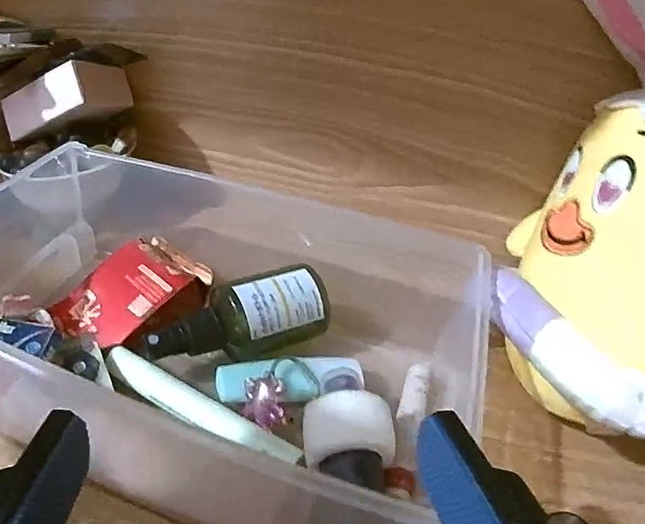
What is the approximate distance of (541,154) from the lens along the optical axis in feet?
1.096

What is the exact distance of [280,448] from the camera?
0.717ft

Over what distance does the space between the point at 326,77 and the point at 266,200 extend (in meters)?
0.117

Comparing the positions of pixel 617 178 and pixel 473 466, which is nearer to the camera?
pixel 473 466

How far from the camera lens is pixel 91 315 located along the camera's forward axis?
0.269 metres

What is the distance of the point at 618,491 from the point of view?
23.4 cm

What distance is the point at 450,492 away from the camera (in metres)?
0.096

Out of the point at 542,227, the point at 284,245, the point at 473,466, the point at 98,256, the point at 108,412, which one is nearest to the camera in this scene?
the point at 473,466

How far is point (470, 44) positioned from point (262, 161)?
0.571ft

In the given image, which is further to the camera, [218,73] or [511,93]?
[218,73]

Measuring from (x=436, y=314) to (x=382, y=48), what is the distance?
0.174 meters

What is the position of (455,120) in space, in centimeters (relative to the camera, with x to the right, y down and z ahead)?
(9.1, -9.5, 33.9)

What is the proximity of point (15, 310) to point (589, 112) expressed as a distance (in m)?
0.372

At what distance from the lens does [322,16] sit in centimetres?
32.4

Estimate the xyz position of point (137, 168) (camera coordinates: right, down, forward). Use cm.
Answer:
(-10.8, -5.6, 29.6)

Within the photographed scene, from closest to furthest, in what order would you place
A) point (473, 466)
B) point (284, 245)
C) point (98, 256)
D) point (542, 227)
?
point (473, 466) → point (542, 227) → point (284, 245) → point (98, 256)

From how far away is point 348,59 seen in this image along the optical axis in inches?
13.21

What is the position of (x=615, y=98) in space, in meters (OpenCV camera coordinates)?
(0.159, -0.087, 0.243)

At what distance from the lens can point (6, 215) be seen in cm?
25.7

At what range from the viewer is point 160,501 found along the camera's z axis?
191 mm

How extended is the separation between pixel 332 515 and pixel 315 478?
0.020m

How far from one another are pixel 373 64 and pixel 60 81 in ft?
0.694

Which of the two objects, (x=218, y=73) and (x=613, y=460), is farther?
(x=218, y=73)
